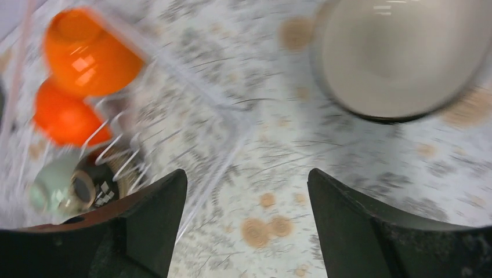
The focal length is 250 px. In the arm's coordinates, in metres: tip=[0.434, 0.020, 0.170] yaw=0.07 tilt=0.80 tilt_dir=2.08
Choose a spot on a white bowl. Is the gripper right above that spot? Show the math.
White bowl: pixel (378, 75)
Where the gripper would land: (305, 134)
Gap right in the image ≈ 0.070 m
Gap up in the image ≈ 0.059 m
Image right, in the arm's axes = (cos(yaw), sin(yaw)) = (cos(0.07), sin(0.07)) = (0.998, 0.070)
Image up, in the arm's axes = (-sin(yaw), cos(yaw)) = (-0.070, 0.998)
Move = gap right × image right + gap up × image up = 0.070 × (0.998, 0.070) + 0.059 × (-0.070, 0.998) = (0.066, 0.064) m
Target = tip + move = (0.434, 0.020) + (0.066, 0.064) = (0.500, 0.084) m
Distance to move = √(0.066² + 0.064²) = 0.092 m
Lined up (within 0.02 m)? 0.092 ≥ 0.02, so no
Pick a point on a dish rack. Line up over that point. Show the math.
Dish rack: pixel (181, 130)
Where the gripper would land: (305, 134)
Gap right in the image ≈ -0.184 m
Gap up in the image ≈ -0.003 m
Image right, in the arm's axes = (cos(yaw), sin(yaw)) = (cos(0.07), sin(0.07)) = (0.998, 0.070)
Image up, in the arm's axes = (-sin(yaw), cos(yaw)) = (-0.070, 0.998)
Move = gap right × image right + gap up × image up = -0.184 × (0.998, 0.070) + (-0.003) × (-0.070, 0.998) = (-0.183, -0.016) m
Target = tip + move = (0.434, 0.020) + (-0.183, -0.016) = (0.251, 0.004) m
Distance to move = √((-0.183)² + (-0.016)²) = 0.184 m
Already lined up (within 0.02 m)? 0.184 ≥ 0.02, so no
